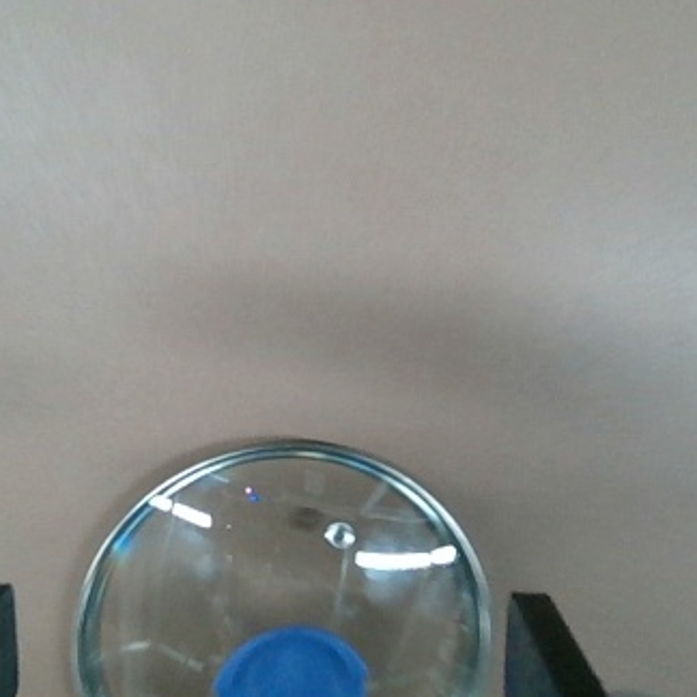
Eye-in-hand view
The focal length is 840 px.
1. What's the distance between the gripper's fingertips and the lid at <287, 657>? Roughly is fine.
0.15m
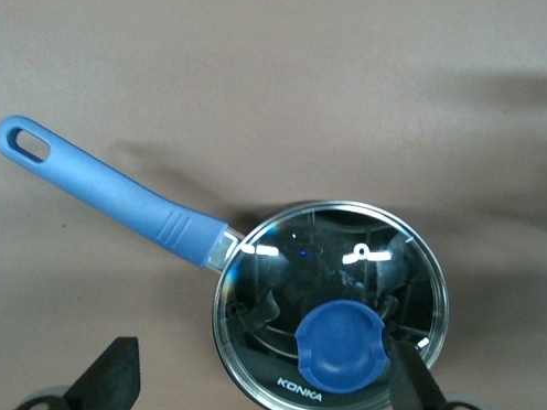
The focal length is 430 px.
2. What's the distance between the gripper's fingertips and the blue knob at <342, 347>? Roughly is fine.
0.12m
